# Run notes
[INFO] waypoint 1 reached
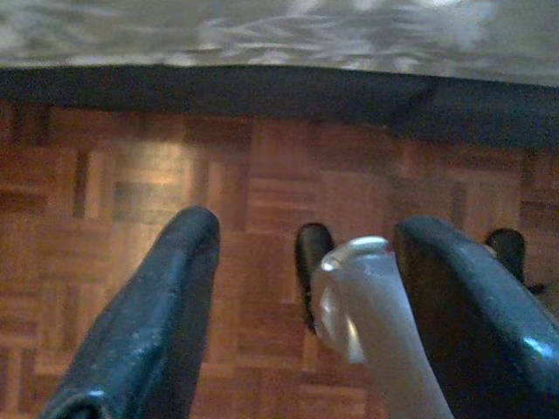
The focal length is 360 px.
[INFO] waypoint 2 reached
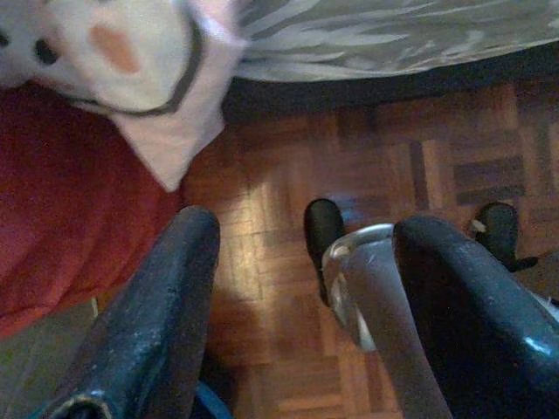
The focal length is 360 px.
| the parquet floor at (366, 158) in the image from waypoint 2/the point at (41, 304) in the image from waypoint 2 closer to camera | The point at (41, 304) in the image from waypoint 2 |
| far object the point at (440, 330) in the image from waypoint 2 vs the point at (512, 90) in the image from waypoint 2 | The point at (512, 90) in the image from waypoint 2 |
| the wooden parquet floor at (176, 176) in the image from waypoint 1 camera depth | 66.2 centimetres |
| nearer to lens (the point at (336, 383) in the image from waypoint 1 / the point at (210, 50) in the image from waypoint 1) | The point at (210, 50) in the image from waypoint 1 |
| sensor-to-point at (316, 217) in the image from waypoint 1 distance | 66.1 centimetres |
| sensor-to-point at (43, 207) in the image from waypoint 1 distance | 66.4 centimetres |
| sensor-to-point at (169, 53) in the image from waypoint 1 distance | 35.0 centimetres |
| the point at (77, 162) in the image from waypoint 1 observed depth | 66.2 centimetres |
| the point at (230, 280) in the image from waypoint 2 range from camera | 66.7 centimetres |
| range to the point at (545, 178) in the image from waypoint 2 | 63.2 centimetres |
